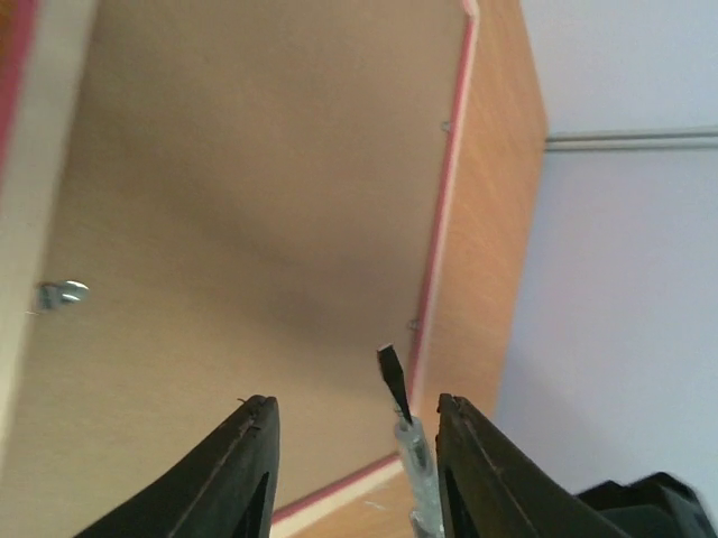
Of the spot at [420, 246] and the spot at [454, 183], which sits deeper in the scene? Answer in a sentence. When the spot at [420, 246] and the spot at [454, 183] are compared by camera distance, the farther is the spot at [454, 183].
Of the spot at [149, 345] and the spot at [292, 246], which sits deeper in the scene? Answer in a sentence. When the spot at [149, 345] and the spot at [292, 246] are compared by camera distance, the farther is the spot at [292, 246].
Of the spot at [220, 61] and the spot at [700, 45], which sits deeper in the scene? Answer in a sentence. When the spot at [220, 61] and the spot at [700, 45] are compared by camera distance, the farther is the spot at [700, 45].
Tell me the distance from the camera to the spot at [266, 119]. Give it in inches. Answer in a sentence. The range from the camera to the spot at [266, 119] is 8.5 inches.
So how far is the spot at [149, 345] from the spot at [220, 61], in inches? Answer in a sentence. The Euclidean distance from the spot at [149, 345] to the spot at [220, 61] measures 4.9 inches.
